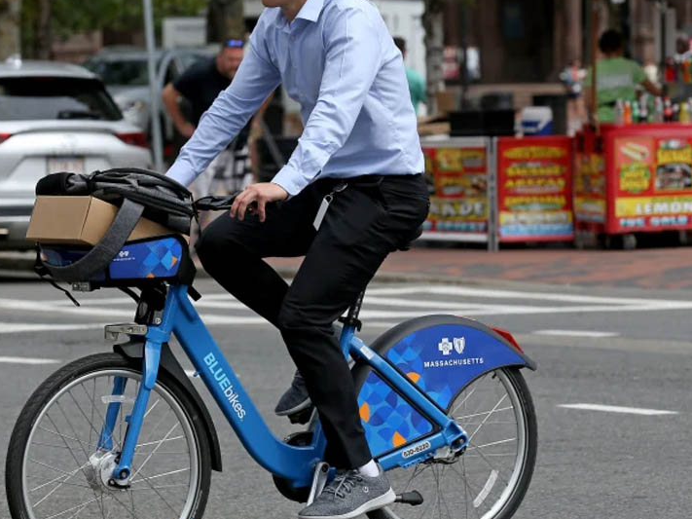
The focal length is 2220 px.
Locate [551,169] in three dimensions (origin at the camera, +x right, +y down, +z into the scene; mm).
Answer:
(1752, -765, 18970)

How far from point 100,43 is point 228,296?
160 ft

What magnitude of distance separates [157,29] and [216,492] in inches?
1880

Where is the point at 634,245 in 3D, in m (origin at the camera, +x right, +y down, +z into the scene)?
(2.41, -0.11, 18.66)

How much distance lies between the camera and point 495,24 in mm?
73601

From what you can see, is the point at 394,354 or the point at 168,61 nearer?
the point at 394,354

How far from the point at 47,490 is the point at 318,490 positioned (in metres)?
0.80

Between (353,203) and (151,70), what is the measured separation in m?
12.2

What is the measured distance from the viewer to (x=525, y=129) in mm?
21337

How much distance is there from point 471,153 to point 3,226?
179 inches

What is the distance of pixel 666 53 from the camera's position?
21640 millimetres

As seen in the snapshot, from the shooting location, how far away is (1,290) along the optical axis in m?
16.3

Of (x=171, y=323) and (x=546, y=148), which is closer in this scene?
(x=171, y=323)

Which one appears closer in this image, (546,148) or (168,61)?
(546,148)

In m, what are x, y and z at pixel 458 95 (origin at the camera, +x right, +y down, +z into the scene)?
(2.26, -3.27, 44.34)

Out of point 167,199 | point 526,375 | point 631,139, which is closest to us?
point 167,199

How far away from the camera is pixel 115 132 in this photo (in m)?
16.7

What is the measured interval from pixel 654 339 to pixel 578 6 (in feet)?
187

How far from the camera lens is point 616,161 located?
60.2 ft

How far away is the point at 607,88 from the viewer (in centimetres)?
1937

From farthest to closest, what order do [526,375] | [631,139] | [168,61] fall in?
[168,61] → [631,139] → [526,375]

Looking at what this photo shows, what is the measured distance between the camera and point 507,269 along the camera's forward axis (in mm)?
17105

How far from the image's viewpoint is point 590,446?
28.2 ft
